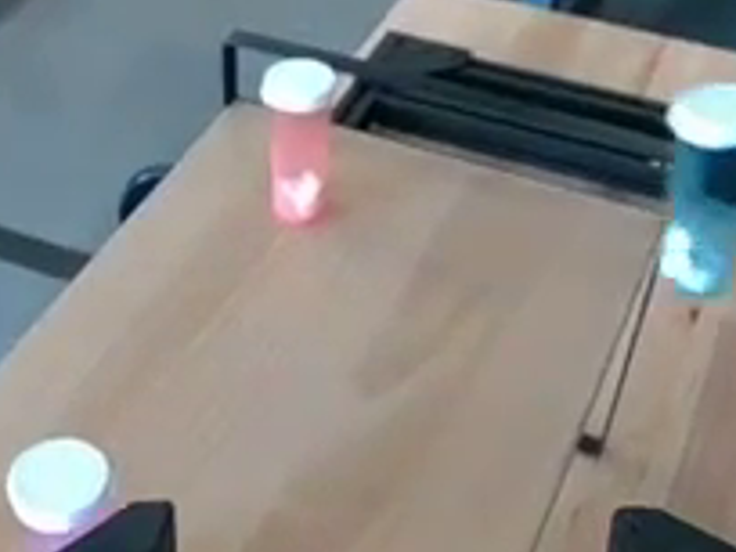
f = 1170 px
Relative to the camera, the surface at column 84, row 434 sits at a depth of 38.8 centimetres.
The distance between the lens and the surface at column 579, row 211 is 48.4 centimetres.
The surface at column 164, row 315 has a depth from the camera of 43.1 centimetres.
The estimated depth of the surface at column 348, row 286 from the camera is 44.6 centimetres.
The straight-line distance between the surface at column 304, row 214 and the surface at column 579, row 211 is 11.2 centimetres.
